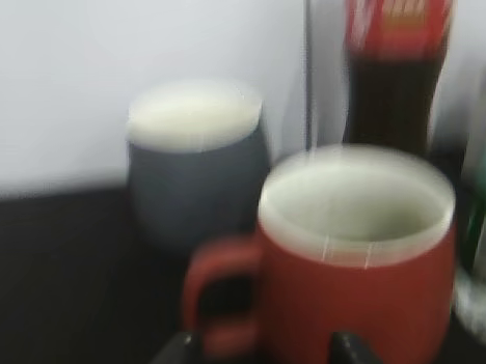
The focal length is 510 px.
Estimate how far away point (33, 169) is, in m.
0.404
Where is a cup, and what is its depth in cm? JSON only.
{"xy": [359, 270], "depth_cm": 17.9}
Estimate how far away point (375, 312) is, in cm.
18.8
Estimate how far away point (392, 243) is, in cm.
23.6
